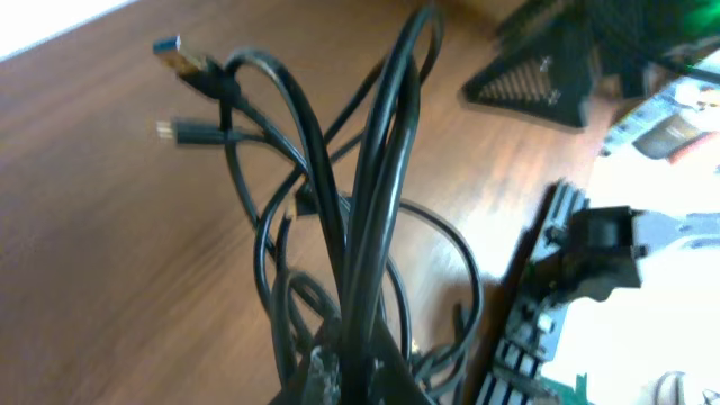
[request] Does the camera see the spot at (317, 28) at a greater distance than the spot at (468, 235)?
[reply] Yes
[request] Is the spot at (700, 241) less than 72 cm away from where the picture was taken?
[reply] Yes
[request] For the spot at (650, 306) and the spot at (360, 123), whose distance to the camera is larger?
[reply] The spot at (650, 306)
